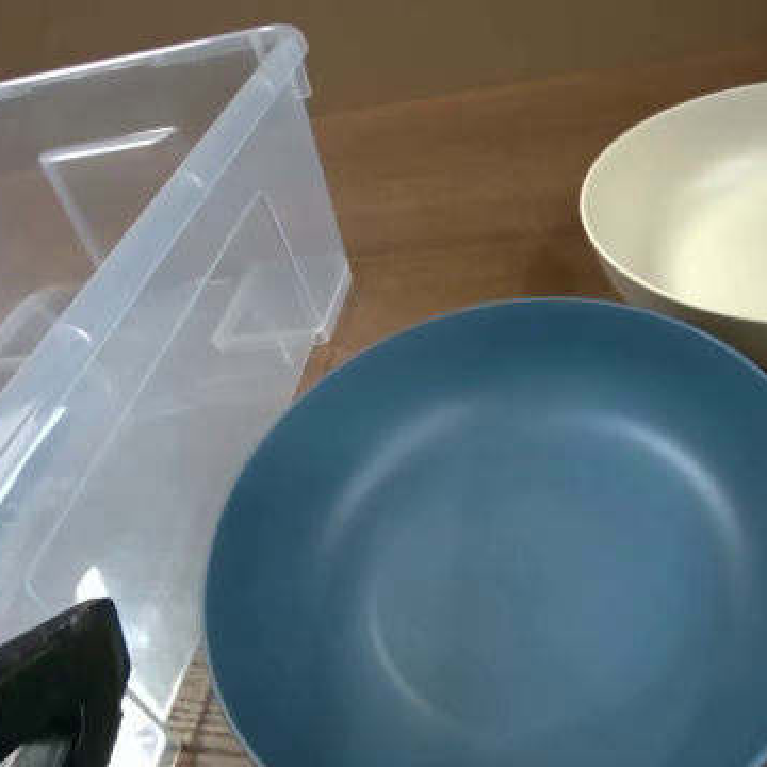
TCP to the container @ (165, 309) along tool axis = 151 mm
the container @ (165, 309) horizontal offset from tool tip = Left: 106 mm
